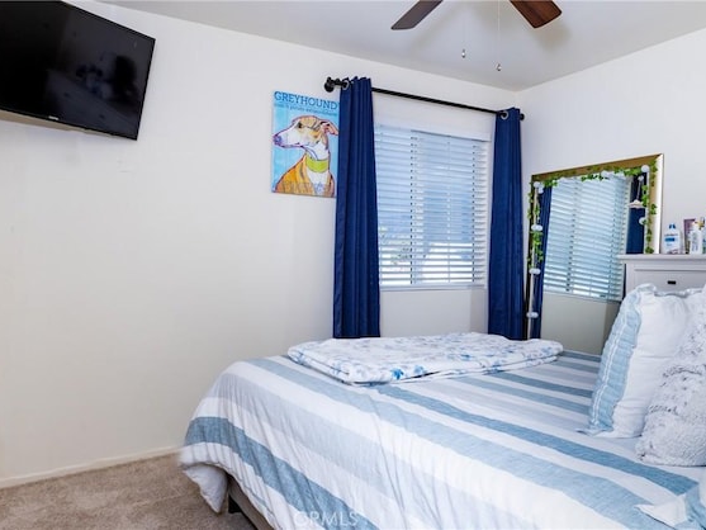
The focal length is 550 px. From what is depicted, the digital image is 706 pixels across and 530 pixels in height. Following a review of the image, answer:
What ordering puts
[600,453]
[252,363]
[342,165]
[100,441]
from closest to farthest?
[600,453]
[252,363]
[100,441]
[342,165]

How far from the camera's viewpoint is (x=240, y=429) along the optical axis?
6.25 ft

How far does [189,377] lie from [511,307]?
230 centimetres

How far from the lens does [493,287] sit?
404cm

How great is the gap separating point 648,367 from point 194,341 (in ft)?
7.97

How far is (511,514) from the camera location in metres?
1.00

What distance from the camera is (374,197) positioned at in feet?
11.5

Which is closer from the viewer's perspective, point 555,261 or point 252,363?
point 252,363

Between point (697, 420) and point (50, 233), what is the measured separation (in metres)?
2.78

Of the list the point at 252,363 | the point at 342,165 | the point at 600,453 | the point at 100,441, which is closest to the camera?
the point at 600,453

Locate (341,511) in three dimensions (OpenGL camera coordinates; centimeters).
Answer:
(-3, -62, -138)

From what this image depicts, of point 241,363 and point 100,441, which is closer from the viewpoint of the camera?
point 241,363

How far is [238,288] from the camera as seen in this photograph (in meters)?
3.23

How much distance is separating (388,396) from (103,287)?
1867 mm

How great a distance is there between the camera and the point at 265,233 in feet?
10.8

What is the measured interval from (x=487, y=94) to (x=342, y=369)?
3.02 m

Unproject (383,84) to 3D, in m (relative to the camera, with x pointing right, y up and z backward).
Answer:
(0.21, 1.22, -3.69)

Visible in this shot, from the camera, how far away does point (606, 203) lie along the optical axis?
3535 millimetres

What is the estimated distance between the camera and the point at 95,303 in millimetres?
2852

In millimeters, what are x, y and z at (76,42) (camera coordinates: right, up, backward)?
(-1227, 989, -2464)

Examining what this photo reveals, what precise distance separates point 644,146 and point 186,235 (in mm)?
2814

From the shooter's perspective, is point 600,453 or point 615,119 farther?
point 615,119

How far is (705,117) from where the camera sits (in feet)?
9.92
